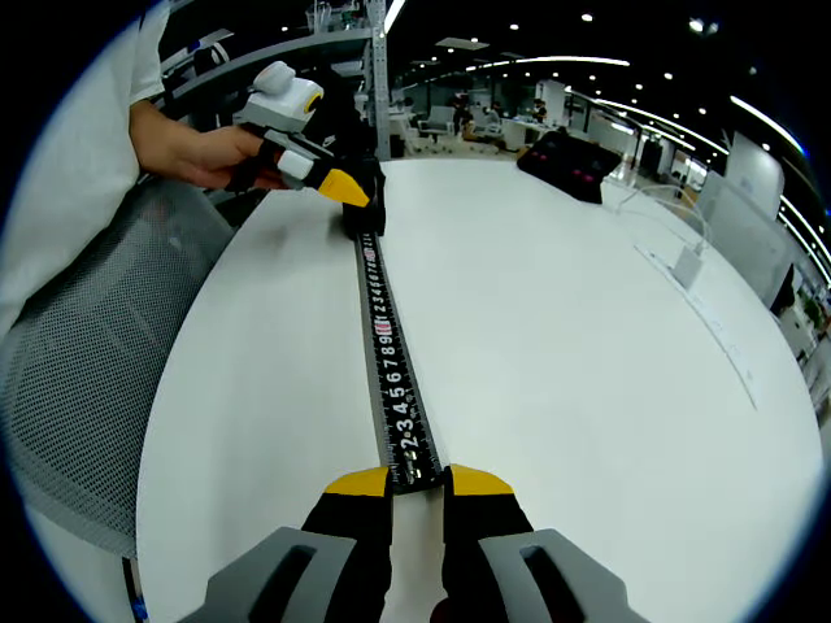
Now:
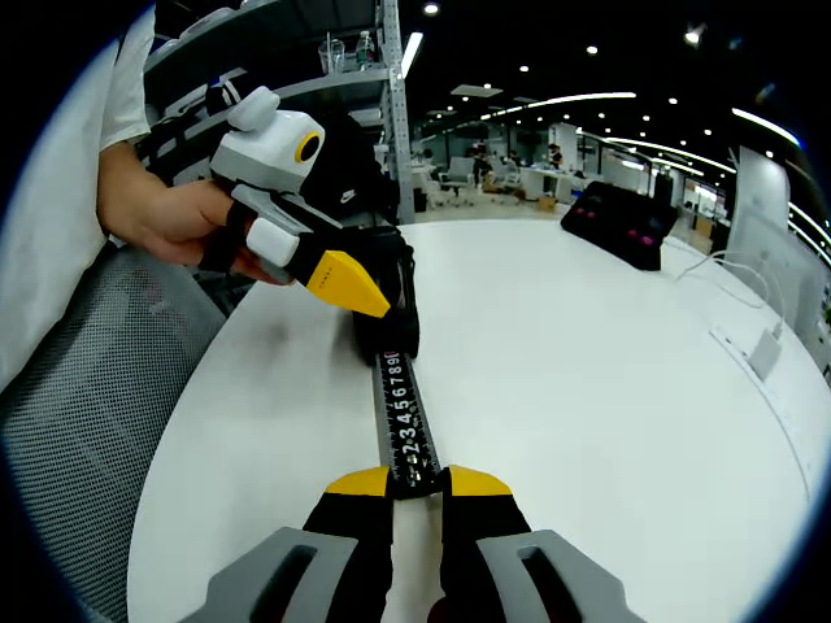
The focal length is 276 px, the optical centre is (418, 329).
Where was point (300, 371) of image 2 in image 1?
[303, 250]
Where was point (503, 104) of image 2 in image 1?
[489, 58]
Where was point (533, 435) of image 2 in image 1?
[459, 274]
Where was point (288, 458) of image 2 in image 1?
[297, 292]
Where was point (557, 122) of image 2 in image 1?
[545, 79]
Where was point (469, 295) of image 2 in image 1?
[426, 206]
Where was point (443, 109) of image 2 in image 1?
[427, 59]
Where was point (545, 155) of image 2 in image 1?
[530, 108]
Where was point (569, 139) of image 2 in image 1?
[556, 96]
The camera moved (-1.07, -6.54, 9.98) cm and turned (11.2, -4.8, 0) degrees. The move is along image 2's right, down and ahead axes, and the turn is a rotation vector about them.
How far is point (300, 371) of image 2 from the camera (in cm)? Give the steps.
Match in image 1: (303, 250)
Lens distortion: too large to triangulate
Depth ~ 20.5 cm
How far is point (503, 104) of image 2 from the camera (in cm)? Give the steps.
Match in image 1: (489, 58)
Lens distortion: too large to triangulate
Depth ~ 397.2 cm
